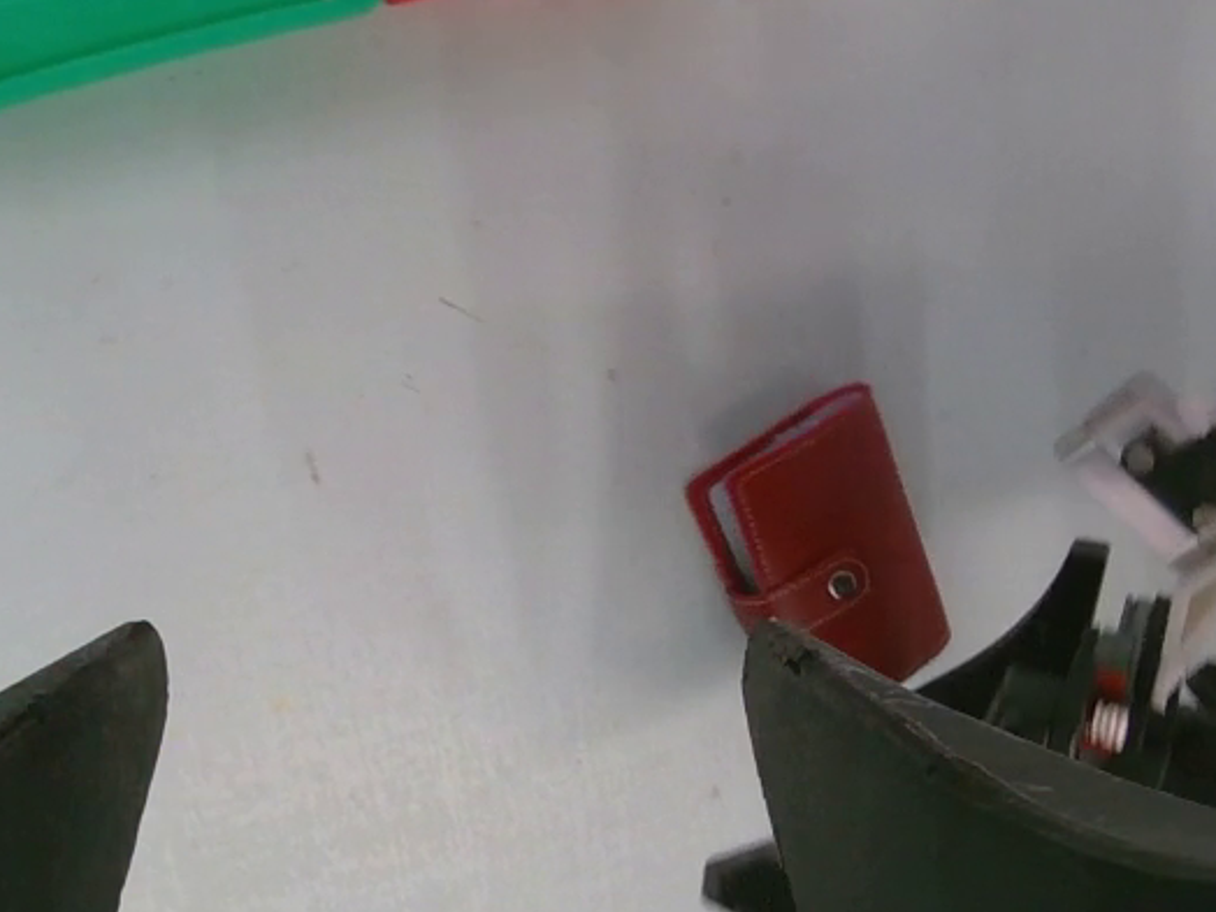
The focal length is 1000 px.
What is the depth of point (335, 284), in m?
0.297
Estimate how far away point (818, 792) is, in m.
0.120
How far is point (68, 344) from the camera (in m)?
0.274
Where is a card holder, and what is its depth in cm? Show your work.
Pixel: (801, 509)
Edge pixels: (725, 588), (912, 518)
Span in the image = sqrt((912 - 725)^2 + (588 - 518)^2) = 200 px
Actual span ≈ 7.2 cm
Distance from the camera = focal length * actual span / span in the image = 1000 * 7.2 / 200 = 36.0 cm
